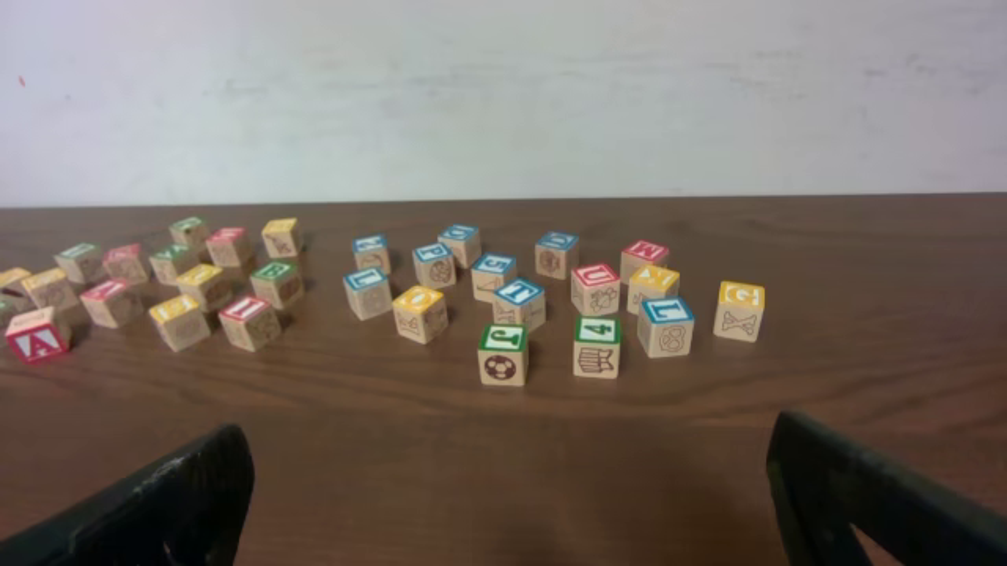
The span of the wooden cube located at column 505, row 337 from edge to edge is 3 cm.
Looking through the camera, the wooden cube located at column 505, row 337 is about 35 cm away.
